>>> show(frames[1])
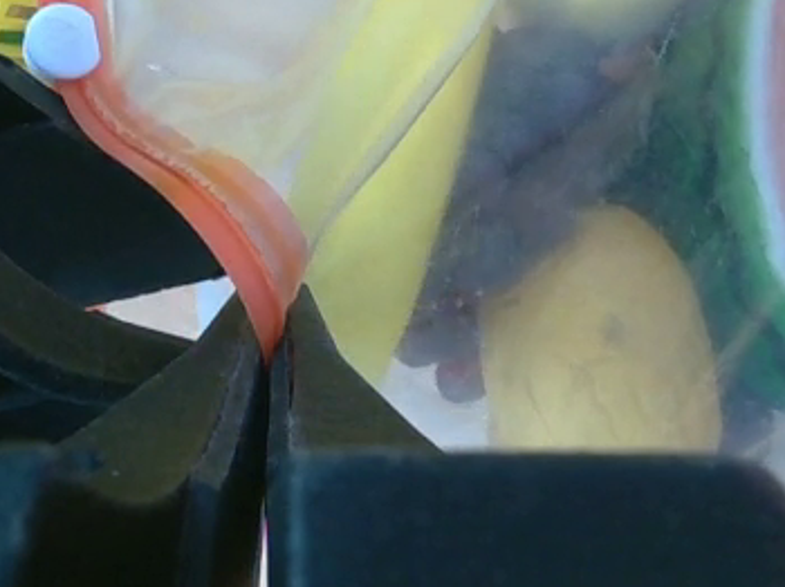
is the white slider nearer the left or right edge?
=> left
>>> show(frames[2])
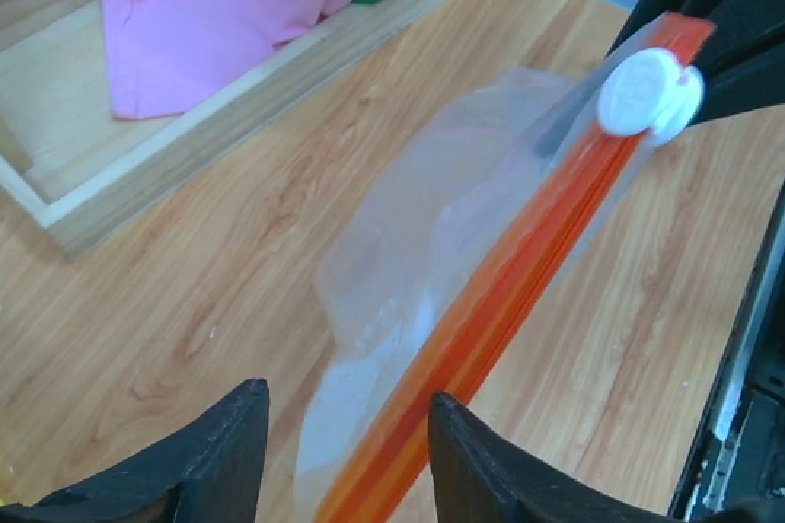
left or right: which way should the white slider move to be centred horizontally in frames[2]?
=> left
